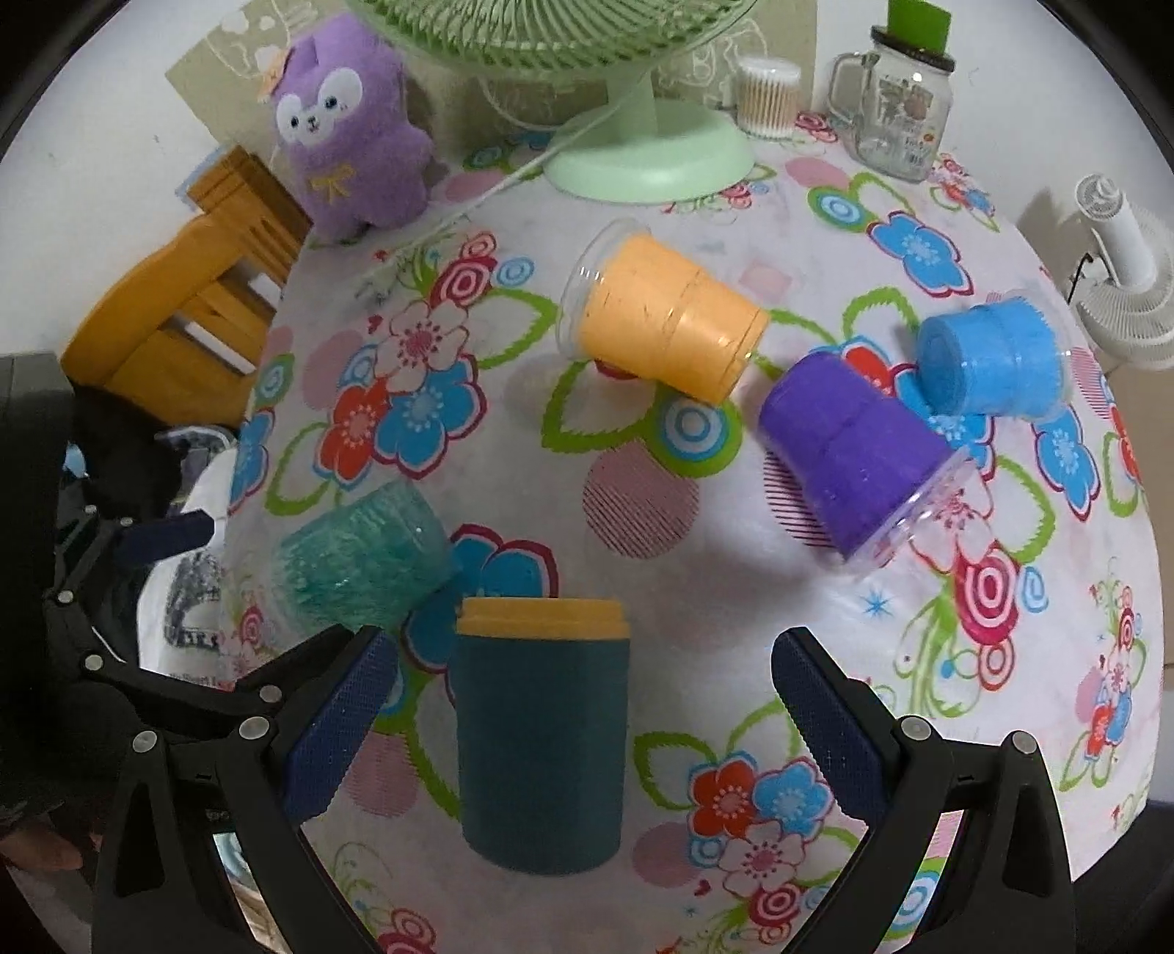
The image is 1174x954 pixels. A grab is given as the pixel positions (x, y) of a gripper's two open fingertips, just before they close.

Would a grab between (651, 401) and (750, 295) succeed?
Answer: Yes

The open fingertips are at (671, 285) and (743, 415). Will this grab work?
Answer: No

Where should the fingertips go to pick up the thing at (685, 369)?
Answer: [[606, 389], [728, 273]]

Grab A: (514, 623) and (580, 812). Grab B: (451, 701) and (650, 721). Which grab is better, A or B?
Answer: B

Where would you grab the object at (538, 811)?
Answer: [[451, 724], [656, 740]]

